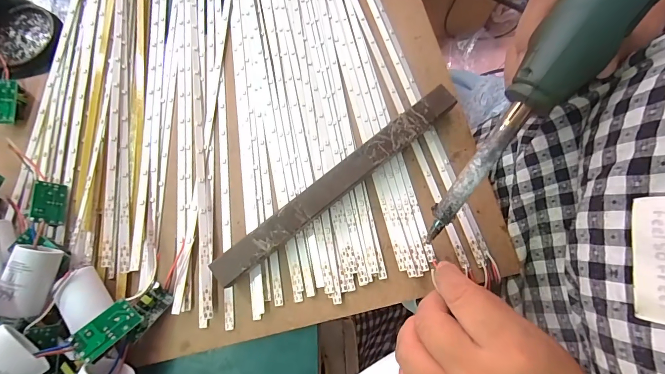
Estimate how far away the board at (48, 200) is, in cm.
24.8
